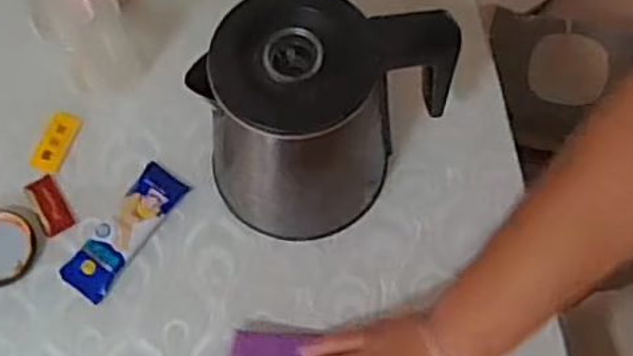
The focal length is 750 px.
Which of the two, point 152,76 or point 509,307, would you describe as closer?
point 509,307

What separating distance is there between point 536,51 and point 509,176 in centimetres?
61.1

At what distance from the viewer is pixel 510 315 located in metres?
0.48

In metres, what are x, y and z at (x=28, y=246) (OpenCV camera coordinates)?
(-0.236, 0.056, 0.610)

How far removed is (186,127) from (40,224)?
146 millimetres

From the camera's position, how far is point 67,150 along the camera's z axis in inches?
25.48

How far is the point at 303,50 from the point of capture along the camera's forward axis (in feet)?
1.63

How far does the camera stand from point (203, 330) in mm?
595

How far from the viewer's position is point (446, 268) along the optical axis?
24.17 inches

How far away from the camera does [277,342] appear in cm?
57.6

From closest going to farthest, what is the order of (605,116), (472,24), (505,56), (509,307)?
(605,116) → (509,307) → (472,24) → (505,56)

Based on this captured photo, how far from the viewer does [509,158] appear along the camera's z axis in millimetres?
647

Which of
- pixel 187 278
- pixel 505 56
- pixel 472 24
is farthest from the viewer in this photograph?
pixel 505 56

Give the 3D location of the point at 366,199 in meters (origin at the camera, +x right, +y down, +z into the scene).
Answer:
(0.042, 0.018, 0.628)

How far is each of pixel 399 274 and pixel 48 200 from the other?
29.9 centimetres

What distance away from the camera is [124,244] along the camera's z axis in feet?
2.00

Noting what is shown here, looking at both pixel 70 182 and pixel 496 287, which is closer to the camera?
pixel 496 287

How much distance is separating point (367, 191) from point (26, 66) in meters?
0.33

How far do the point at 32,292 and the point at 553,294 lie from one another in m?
0.40

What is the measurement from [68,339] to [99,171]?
143mm

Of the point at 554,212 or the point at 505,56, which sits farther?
the point at 505,56

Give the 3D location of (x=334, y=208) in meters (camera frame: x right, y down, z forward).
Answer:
(0.015, 0.025, 0.624)

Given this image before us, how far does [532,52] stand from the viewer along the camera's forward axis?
3.909 feet
